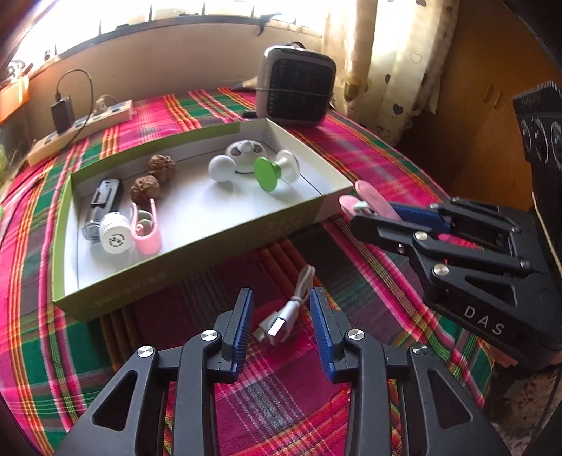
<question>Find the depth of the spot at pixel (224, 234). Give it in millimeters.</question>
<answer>123 millimeters</answer>
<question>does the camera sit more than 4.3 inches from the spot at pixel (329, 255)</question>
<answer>yes</answer>
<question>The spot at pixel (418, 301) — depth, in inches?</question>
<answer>6.2 inches</answer>
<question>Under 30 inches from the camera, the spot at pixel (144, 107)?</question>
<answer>yes</answer>
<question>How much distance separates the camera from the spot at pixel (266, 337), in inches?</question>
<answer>4.8 inches</answer>
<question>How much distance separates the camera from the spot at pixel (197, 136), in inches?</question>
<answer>8.0 inches</answer>
